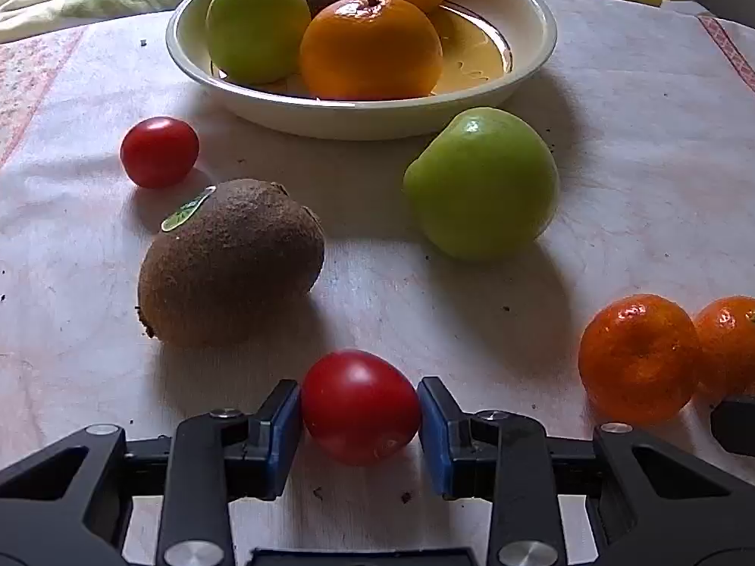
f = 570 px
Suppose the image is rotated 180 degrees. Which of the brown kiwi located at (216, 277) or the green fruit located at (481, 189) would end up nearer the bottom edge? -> the green fruit
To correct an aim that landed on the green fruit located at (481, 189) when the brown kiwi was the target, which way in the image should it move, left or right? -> left
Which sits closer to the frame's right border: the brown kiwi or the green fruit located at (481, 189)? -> the green fruit
